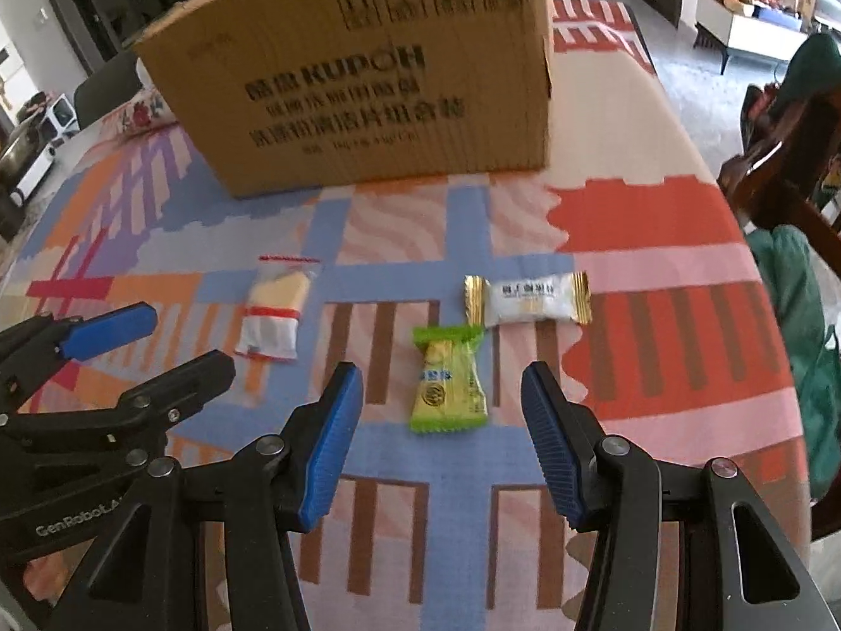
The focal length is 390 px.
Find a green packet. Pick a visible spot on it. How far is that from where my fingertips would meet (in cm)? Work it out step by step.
Where the fingertips would meet: pixel (444, 372), depth ≈ 12.9 cm
Green packet: pixel (446, 387), depth ≈ 15.2 cm
Forward = object depth - fingertip depth = 15.2 - 12.9 = 2.3 cm
Right of the fingertips ≈ 0.1 cm
Down from the fingertips ≈ 1.2 cm
Straight-line distance = √(forward² + right² + down²) = √(2.3² + 0.1² + 1.2²) = 2.6 cm
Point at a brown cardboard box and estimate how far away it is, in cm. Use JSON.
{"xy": [367, 64], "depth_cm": 17.1}
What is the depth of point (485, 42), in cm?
15.7
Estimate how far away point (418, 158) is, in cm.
22.6
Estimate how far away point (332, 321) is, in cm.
19.1
